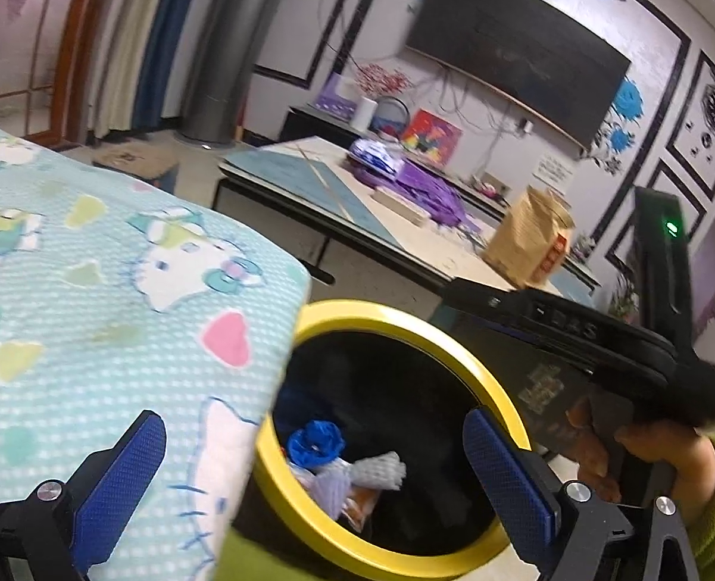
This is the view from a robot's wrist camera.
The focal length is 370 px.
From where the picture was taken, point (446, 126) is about 1.998 m away.
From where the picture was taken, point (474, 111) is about 1.928 m away.
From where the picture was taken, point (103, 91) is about 1.371 m away.
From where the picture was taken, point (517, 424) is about 0.322 m away.
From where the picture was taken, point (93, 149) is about 1.512 m away.
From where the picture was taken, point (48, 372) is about 0.114 m away.
